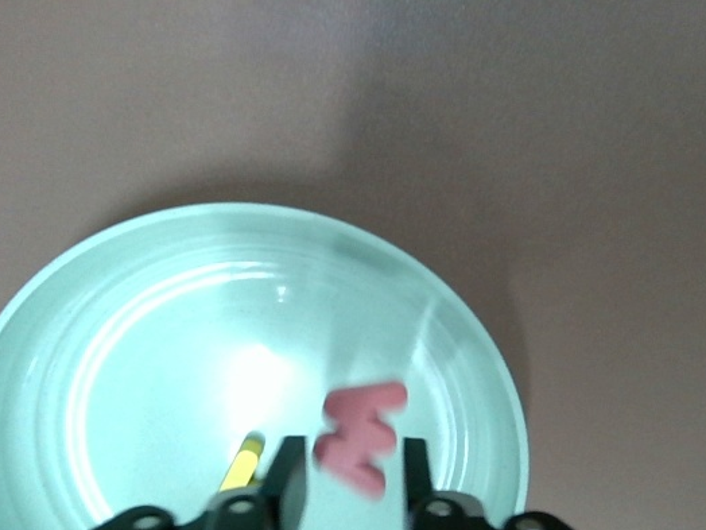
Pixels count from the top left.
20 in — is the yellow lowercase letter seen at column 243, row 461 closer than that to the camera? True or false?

True.

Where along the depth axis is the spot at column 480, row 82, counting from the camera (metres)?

0.18 m.

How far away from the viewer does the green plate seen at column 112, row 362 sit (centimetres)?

20 cm.

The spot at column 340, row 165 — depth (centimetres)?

19 cm.

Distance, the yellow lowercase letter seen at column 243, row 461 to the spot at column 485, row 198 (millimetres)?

136 mm.

